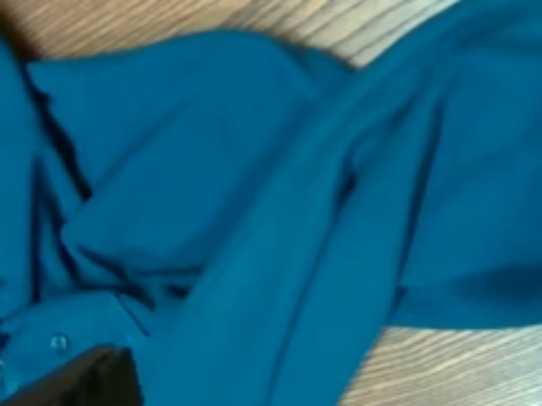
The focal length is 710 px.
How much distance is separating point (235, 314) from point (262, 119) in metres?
0.107

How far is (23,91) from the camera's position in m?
0.438

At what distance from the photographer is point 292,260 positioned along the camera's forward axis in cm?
38.4

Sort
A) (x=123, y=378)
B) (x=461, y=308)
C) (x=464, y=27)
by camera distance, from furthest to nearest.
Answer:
(x=461, y=308) → (x=464, y=27) → (x=123, y=378)

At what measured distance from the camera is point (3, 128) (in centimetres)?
44.5

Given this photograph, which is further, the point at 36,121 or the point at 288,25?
the point at 36,121

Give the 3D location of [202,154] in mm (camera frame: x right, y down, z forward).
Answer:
(-37, -28, 421)

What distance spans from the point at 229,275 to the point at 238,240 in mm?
20

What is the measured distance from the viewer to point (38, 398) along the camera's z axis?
8.2cm

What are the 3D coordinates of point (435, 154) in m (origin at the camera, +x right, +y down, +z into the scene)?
(0.082, -0.024, 0.346)

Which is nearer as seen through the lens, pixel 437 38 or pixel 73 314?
pixel 437 38

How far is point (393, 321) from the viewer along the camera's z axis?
38.7 cm

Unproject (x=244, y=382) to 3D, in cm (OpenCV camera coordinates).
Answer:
(-1.2, 9.8, 41.3)

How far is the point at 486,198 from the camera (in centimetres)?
34.0

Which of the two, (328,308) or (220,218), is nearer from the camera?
(328,308)

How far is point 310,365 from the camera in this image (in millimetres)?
401

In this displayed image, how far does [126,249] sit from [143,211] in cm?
2.8

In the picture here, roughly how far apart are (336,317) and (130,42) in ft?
0.653

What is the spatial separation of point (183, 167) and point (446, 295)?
168 millimetres

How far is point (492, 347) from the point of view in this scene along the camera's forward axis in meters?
0.377

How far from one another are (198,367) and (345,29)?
20.3 centimetres

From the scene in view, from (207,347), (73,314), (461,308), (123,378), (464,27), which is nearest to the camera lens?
(123,378)

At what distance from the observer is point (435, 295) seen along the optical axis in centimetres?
37.0
